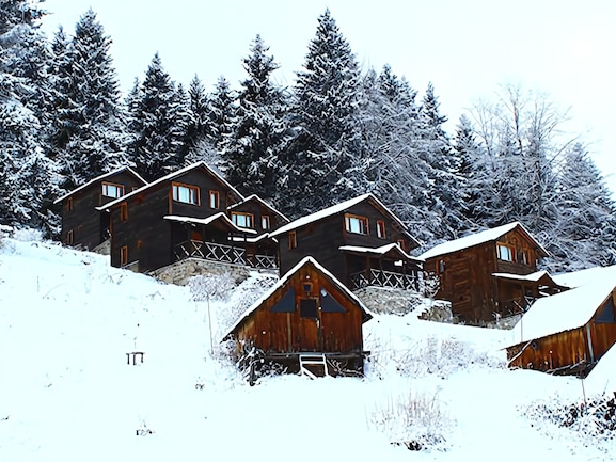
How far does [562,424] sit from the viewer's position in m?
27.4

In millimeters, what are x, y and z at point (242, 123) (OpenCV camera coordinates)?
(-4740, -7845, 61854)

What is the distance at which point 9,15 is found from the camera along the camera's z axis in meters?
46.2

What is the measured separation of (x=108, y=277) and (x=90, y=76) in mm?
27962

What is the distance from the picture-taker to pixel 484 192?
62.1m

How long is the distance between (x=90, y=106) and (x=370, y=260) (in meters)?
27.6

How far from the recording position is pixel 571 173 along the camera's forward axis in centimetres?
6093

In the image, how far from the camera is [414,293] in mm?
48512

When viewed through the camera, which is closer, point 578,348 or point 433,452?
point 433,452

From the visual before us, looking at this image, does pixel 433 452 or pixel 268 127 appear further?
pixel 268 127

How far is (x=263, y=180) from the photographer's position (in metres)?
60.8

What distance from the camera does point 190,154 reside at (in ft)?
219

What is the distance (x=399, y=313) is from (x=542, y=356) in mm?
12366

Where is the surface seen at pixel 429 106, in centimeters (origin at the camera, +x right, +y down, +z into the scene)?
(1096, -1127, 7722)

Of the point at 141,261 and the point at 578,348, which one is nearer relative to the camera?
the point at 578,348

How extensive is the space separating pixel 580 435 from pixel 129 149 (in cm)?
4703

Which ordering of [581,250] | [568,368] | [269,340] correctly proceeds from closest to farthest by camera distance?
[269,340], [568,368], [581,250]

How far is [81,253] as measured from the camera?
51.0 meters

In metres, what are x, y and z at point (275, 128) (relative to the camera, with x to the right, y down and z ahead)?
(-2.27, -7.26, 60.28)

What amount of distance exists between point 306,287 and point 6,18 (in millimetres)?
26584

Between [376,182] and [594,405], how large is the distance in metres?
31.7

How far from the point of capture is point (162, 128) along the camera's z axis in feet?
219

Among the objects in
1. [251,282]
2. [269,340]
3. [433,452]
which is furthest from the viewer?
[251,282]
